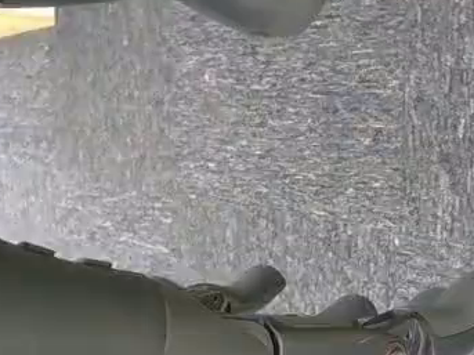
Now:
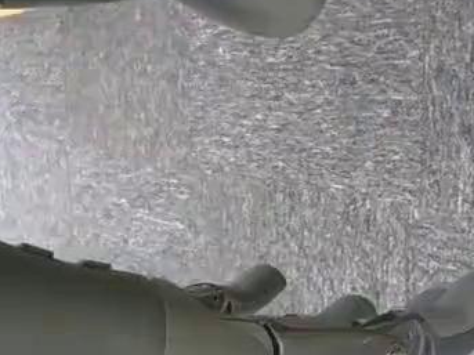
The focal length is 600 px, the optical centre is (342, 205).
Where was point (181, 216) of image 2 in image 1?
[165, 240]
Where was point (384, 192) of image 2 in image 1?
[365, 219]
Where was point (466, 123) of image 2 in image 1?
[445, 152]
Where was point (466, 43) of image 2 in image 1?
[444, 74]
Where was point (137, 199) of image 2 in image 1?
[122, 222]
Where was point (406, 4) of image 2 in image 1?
[387, 36]
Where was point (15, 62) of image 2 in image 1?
[3, 85]
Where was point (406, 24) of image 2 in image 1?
[387, 54]
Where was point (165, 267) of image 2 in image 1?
hidden
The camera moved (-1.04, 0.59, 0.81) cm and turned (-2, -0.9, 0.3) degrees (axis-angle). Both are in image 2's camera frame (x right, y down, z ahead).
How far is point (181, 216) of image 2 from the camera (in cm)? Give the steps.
In image 1: (165, 240)
Lens distortion: small
Corrected for the turn = (165, 240) rotated by (2, 0.9, -0.3) degrees = (176, 220)
Parallax in x = 176 - 181 = -5 px, too small to triangulate
Depth: about 100.2 cm
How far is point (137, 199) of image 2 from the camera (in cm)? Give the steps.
In image 1: (122, 222)
Lens distortion: small
Corrected for the turn = (122, 222) rotated by (2, 0.9, -0.3) degrees = (133, 202)
Parallax in x = 133 - 137 = -4 px, too small to triangulate
Depth: about 108.7 cm
